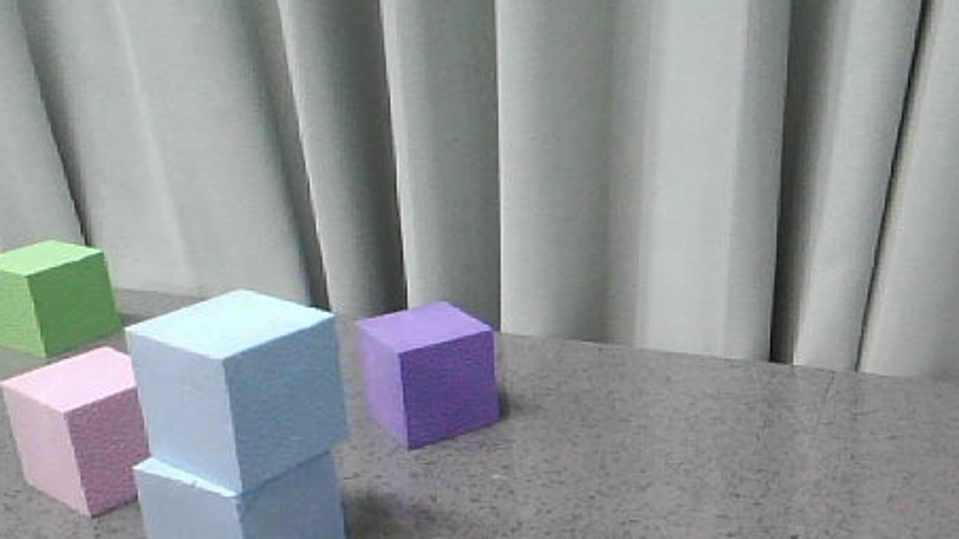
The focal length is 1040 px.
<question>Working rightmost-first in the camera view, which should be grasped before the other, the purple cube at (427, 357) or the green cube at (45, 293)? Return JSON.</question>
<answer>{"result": "the purple cube"}</answer>
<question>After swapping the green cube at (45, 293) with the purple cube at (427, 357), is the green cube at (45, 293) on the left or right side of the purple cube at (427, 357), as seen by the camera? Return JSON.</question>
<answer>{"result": "right"}</answer>
